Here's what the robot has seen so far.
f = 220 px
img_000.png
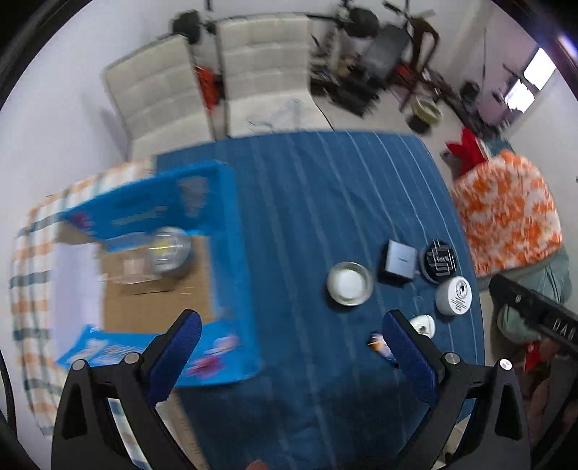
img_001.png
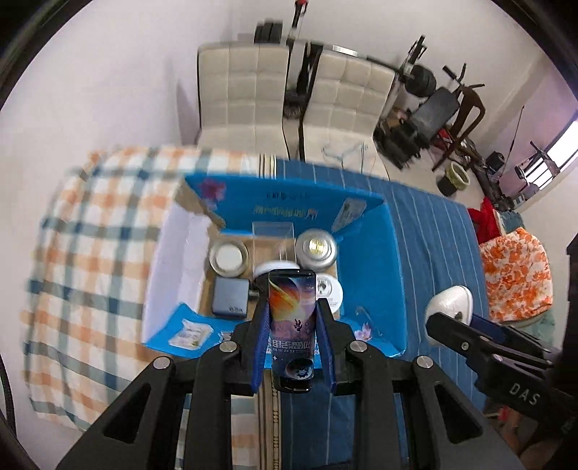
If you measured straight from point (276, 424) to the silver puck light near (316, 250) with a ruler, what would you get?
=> 304 mm
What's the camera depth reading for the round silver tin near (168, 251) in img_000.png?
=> 272 mm
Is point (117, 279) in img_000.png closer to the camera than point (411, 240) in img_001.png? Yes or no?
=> Yes
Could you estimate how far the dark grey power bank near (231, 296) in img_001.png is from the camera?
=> 319 mm
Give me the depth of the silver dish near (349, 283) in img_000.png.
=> 317 mm
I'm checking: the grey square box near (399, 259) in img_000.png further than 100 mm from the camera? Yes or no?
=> Yes
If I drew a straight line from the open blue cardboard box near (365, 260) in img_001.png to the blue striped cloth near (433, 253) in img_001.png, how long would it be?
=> 249 mm
